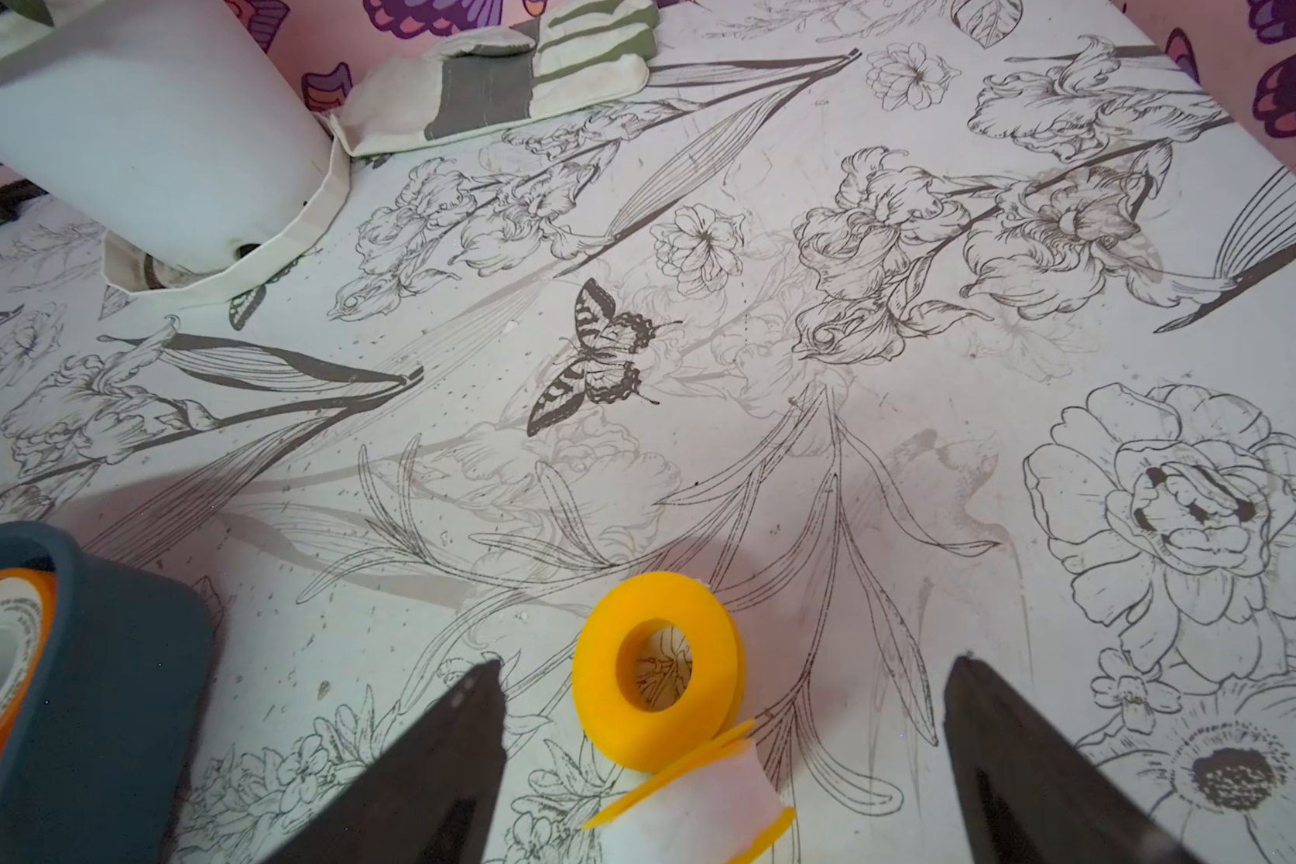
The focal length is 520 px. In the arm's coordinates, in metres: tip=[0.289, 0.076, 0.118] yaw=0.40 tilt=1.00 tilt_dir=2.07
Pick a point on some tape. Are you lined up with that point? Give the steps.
Tape: at (704, 817)
Going straight down, the gripper lands at: (776, 711)
Offset right in the picture ≈ -0.016 m
Offset up in the picture ≈ -0.024 m
Picture right, in the arm's axes = (cos(yaw), sin(yaw)) = (cos(0.40), sin(0.40)) = (0.921, 0.389)
Picture up, in the arm's axes = (-sin(yaw), cos(yaw)) = (-0.389, 0.921)
Move = offset right * picture right + offset up * picture up = -0.016 * (0.921, 0.389) + (-0.024) * (-0.389, 0.921) = (-0.005, -0.028) m
New position = tip + move = (0.289, 0.076) + (-0.005, -0.028) = (0.284, 0.048) m
Distance to move = sqrt((-0.005)^2 + (-0.028)^2) = 0.028 m
Lined up (within 0.02 m)? 0.028 >= 0.02, so no
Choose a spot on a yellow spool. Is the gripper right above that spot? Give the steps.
Yellow spool: at (642, 739)
Going straight down, the gripper lands at: (776, 711)
Offset right in the picture ≈ -0.043 m
Offset up in the picture ≈ -0.008 m
Picture right, in the arm's axes = (cos(yaw), sin(yaw)) = (cos(0.40), sin(0.40)) = (0.921, 0.389)
Picture up, in the arm's axes = (-sin(yaw), cos(yaw)) = (-0.389, 0.921)
Move = offset right * picture right + offset up * picture up = -0.043 * (0.921, 0.389) + (-0.008) * (-0.389, 0.921) = (-0.036, -0.024) m
New position = tip + move = (0.289, 0.076) + (-0.036, -0.024) = (0.253, 0.052) m
Distance to move = sqrt((-0.036)^2 + (-0.024)^2) = 0.043 m
Lined up (within 0.02 m)? 0.043 >= 0.02, so no
